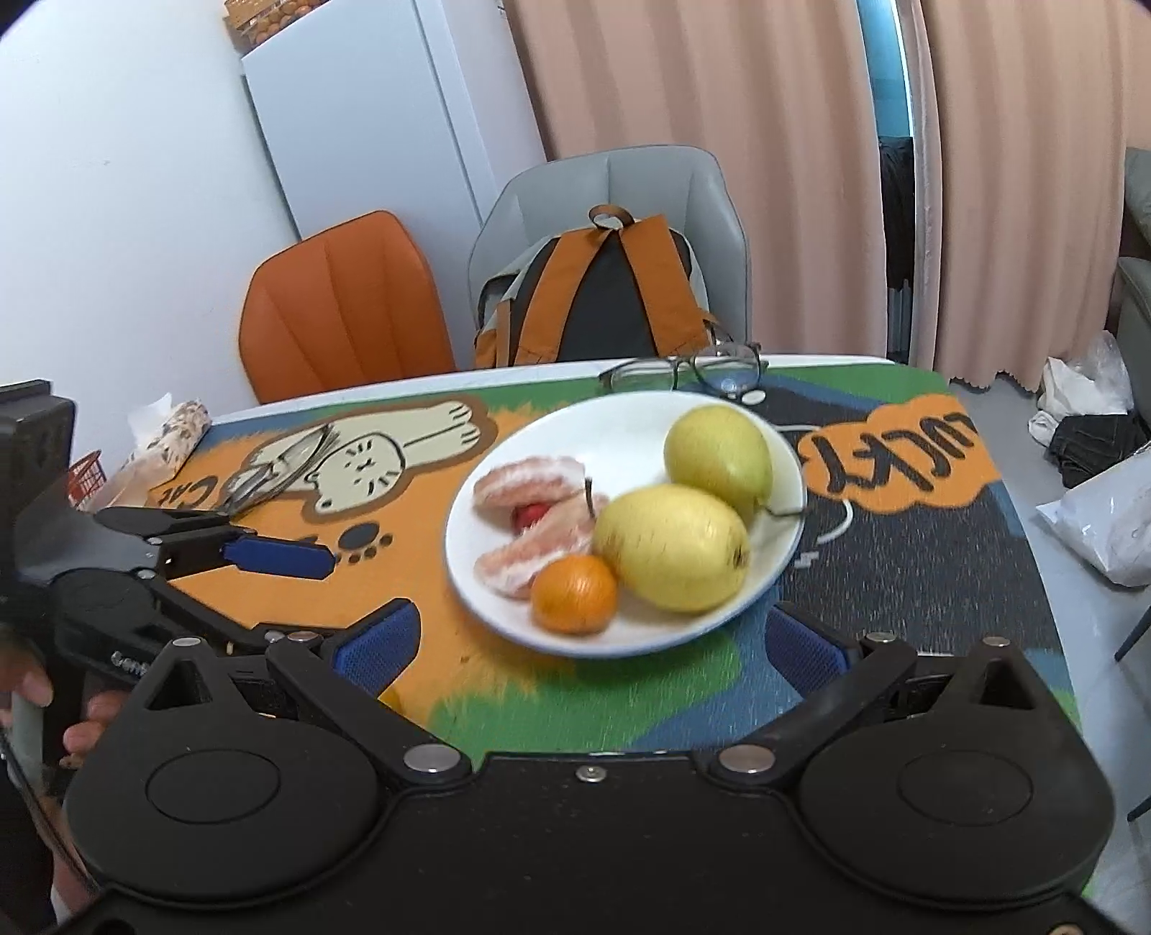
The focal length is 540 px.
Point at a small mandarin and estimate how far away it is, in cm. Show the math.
Location: (574, 594)
Edge pixels: (529, 595), (617, 595)
Size in pixels = 617 − 529 = 88 px
Real size ≈ 4.3 cm
Depth = focal length × real size ÷ size in pixels = 540 × 4.3 ÷ 88 = 26.4 cm
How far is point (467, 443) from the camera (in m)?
0.447
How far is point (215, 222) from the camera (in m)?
0.864
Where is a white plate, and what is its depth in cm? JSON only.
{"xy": [619, 439], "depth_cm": 36.7}
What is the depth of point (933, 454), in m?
0.316
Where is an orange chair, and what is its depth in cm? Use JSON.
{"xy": [346, 303], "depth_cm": 104.8}
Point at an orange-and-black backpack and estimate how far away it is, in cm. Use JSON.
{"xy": [605, 295], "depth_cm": 70.9}
